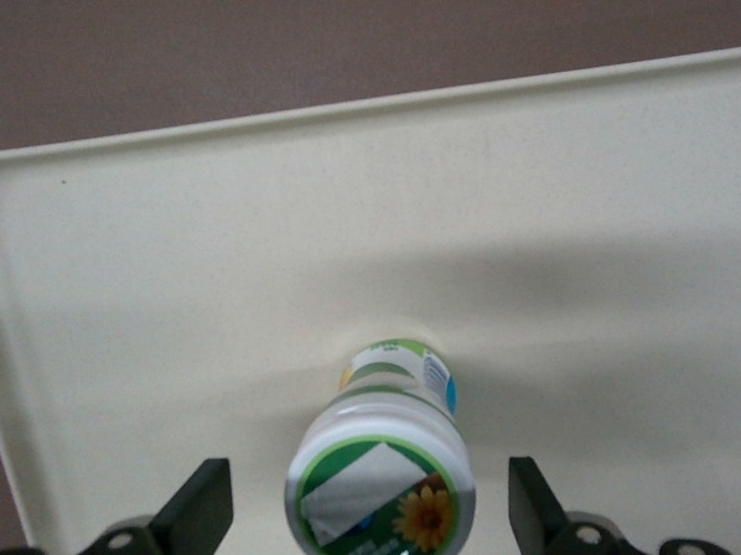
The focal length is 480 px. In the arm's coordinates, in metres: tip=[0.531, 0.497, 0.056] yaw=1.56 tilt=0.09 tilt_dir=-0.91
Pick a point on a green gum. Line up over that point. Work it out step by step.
Green gum: pixel (382, 497)
Spot straight below the gripper: (372, 461)
Offset right in the picture ≈ 0.007 m
Offset up in the picture ≈ 0.008 m (measured in the arm's xy plane; from this camera angle, the point appears below the landing spot)
Picture right, in the arm's axes = (cos(yaw), sin(yaw)) = (cos(1.56), sin(1.56)) = (0.011, 1.000)
Picture up, in the arm's axes = (-sin(yaw), cos(yaw)) = (-1.000, 0.011)
Move = offset right × picture right + offset up × picture up = 0.007 × (0.011, 1.000) + 0.008 × (-1.000, 0.011) = (-0.008, 0.007) m
Target = tip + move = (0.531, 0.497) + (-0.008, 0.007) = (0.523, 0.504) m
Length of the move = √((-0.008)² + 0.007²) = 0.011 m
Lined up to begin with (within 0.02 m)? 0.011 < 0.02, so yes
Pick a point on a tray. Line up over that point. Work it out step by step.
Tray: pixel (186, 249)
Spot straight below the gripper: (372, 461)
Offset right in the picture ≈ -0.090 m
Offset up in the picture ≈ 0.066 m
Picture right, in the arm's axes = (cos(yaw), sin(yaw)) = (cos(1.56), sin(1.56)) = (0.011, 1.000)
Picture up, in the arm's axes = (-sin(yaw), cos(yaw)) = (-1.000, 0.011)
Move = offset right × picture right + offset up × picture up = -0.090 × (0.011, 1.000) + 0.066 × (-1.000, 0.011) = (-0.067, -0.089) m
Target = tip + move = (0.531, 0.497) + (-0.067, -0.089) = (0.464, 0.408) m
Length of the move = √((-0.067)² + (-0.089)²) = 0.111 m
Lined up to begin with (within 0.02 m)? 0.111 ≥ 0.02, so no
